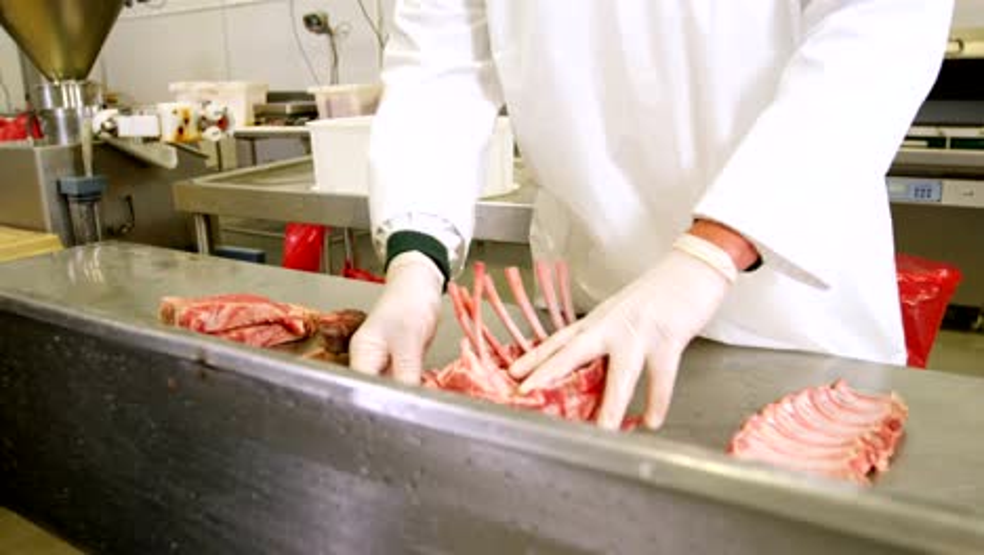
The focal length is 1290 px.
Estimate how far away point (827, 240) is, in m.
1.327
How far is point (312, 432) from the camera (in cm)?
118.3
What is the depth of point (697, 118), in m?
1.504
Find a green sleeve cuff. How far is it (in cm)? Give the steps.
Pixel: (419, 247)
Edge pixels: (390, 236), (448, 263)
Size in pixels = sqrt((448 - 390)**2 + (263 - 236)**2) = 64 px
Actual size ~ 7.7 cm
Depth = focal length * actual size / size in pixels = 1290 * 7.7 / 64 = 155.2 cm
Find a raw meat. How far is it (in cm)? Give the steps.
Pixel: (501, 356)
Edge pixels: (448, 291), (631, 427)
Size in pixels = sqrt((631 - 448)**2 + (427 - 291)**2) = 228 px
Actual size ~ 23.3 cm
Depth = focal length * actual size / size in pixels = 1290 * 23.3 / 228 = 131.8 cm
